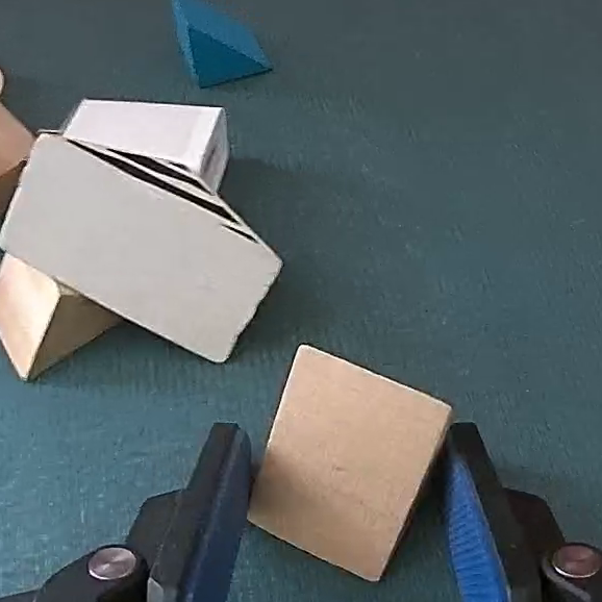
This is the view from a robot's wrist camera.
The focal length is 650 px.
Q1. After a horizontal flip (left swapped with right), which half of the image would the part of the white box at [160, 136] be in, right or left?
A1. right

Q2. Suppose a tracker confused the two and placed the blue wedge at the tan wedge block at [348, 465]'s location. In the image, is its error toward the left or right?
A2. right

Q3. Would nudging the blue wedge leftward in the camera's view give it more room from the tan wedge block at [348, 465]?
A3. yes

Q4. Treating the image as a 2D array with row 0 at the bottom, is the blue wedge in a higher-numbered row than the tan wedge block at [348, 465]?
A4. yes

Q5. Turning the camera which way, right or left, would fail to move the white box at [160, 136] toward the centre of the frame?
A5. right

